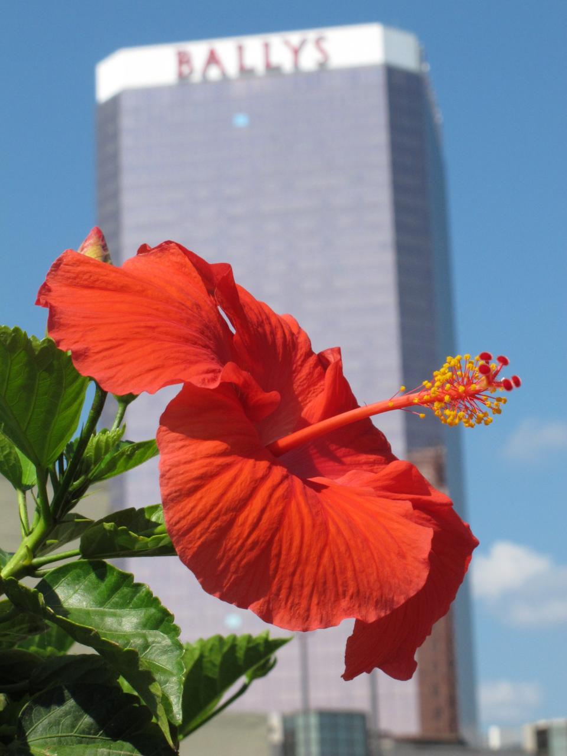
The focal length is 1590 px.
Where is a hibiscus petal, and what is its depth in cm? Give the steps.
Location: (280, 523)
Endpoints: (157, 439), (402, 602)
Span in pixels = √((402 - 157)² + (602 - 439)²) = 294 px
True span ≈ 8.3 cm
Distance = focal length × true span / span in pixels = 1590 × 8.3 / 294 = 44.9 cm
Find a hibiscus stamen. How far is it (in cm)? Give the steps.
Location: (435, 394)
Endpoints: (267, 447), (517, 377)
Span in pixels = √((517 - 267)² + (447 - 377)²) = 260 px
True span ≈ 7.4 cm
Distance = focal length × true span / span in pixels = 1590 × 7.4 / 260 = 45.3 cm
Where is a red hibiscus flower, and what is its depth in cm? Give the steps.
Location: (269, 453)
Endpoints: (75, 253), (427, 631)
Span in pixels = √((427 - 75)² + (631 - 253)²) = 517 px
True span ≈ 14.6 cm
Distance = focal length × true span / span in pixels = 1590 × 14.6 / 517 = 44.9 cm
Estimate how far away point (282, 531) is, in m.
0.447
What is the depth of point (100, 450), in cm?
45.1
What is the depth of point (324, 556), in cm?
44.7
